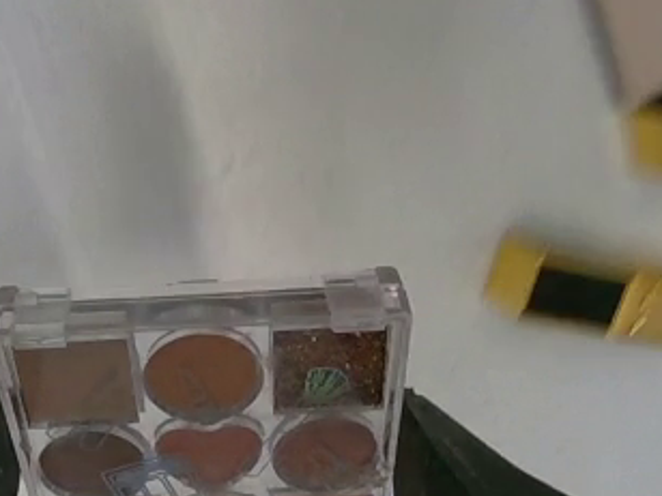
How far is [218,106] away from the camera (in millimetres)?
245

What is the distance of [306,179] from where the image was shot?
0.851ft

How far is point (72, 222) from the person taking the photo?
0.24 metres

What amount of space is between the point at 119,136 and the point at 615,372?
197 millimetres

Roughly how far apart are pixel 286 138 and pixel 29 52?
0.252ft

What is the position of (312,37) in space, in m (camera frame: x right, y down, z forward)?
(-0.006, -0.060, 0.247)

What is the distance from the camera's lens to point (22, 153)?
232 millimetres

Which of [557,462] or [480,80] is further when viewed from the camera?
[557,462]

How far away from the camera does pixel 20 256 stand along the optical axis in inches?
9.45

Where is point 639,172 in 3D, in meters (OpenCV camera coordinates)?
(0.101, -0.024, 0.292)

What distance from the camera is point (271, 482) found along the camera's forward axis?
0.14 meters

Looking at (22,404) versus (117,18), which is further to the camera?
(117,18)

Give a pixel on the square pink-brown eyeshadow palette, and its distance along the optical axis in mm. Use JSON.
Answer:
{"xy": [196, 432], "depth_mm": 137}

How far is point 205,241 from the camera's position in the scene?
25.5 cm

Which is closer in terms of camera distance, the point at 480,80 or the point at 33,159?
the point at 33,159

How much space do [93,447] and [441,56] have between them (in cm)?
17.0

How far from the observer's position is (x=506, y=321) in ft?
0.97

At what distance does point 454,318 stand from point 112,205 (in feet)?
0.39
